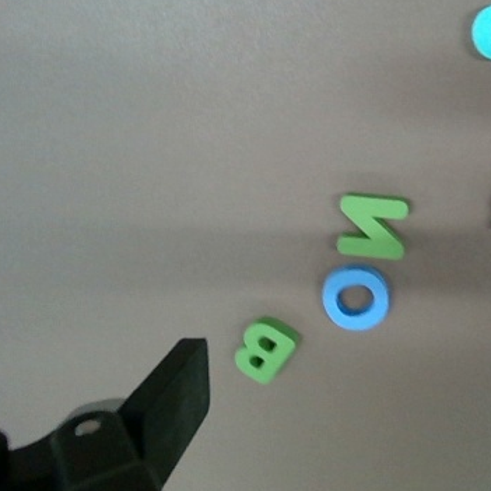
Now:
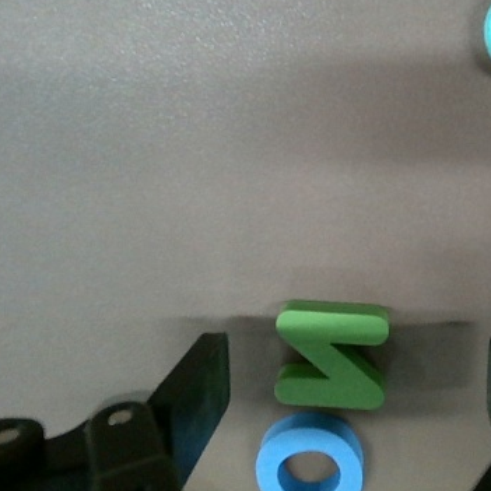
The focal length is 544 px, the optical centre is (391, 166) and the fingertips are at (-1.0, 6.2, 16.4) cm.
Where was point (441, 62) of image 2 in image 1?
[444, 48]
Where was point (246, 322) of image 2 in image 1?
[319, 203]
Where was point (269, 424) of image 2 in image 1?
[331, 267]
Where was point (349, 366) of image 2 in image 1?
[383, 231]
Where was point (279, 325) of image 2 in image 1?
[341, 204]
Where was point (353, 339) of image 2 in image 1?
[385, 214]
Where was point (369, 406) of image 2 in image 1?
[395, 257]
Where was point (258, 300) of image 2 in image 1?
[325, 189]
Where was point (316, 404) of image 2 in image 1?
[361, 255]
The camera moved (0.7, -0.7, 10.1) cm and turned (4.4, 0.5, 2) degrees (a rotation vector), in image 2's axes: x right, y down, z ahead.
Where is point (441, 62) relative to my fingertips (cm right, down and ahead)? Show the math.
Same point in image 1: (444, 48)
Lens distortion: small
Without the rotation = (444, 48) rotated by (-4.4, -0.5, -2) degrees = (435, 90)
Shift in y = 90 - 62 = 28 px
Pixels from centre = 90 - 166 = -76 px
Depth = (focal length * move down - pixels from centre * move ahead) / shift = (544 * (-0.7) - (-76) * 10.1) / 28 = (-380.8 - (-767.6)) / 28 = 386.8 / 28 = 13.8 cm
Right of the camera = (x - centre x) * depth / focal length = (441 - 391) * 13.8 / 544 = 1.3 cm
Down from the camera = (y - centre y) * depth / focal length = (62 - 166) * 13.8 / 544 = -2.6 cm
Offset = (right, down, depth) - fingertips = (1.3, -2.6, 13.8) - (-1.0, 6.2, 16.4) = (2.3, -8.8, -2.6) cm
If I closed now, would that point be between the fingertips? no
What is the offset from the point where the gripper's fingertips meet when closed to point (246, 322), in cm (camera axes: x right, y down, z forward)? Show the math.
Same point in image 1: (319, 203)
Lens distortion: small
Without the rotation = (319, 203) rotated by (-4.4, -0.5, -2) degrees = (316, 248)
Shift in y = 248 - 322 = -74 px
Pixels from centre = 248 - 166 = 82 px
Depth = (focal length * move down - pixels from centre * move ahead) / shift = (544 * (-0.7) - 82 * 10.1) / (-74) = (-380.8 - 828.2) / (-74) = -1209 / (-74) = 16.3 cm
Right of the camera = (x - centre x) * depth / focal length = (246 - 391) * 16.3 / 544 = -4.3 cm
Down from the camera = (y - centre y) * depth / focal length = (322 - 166) * 16.3 / 544 = 4.7 cm
Offset = (right, down, depth) - fingertips = (-4.3, 4.7, 16.3) - (-1.0, 6.2, 16.4) = (-3.3, -1.5, -0.1) cm
If I closed now, would that point be between the fingertips? maybe
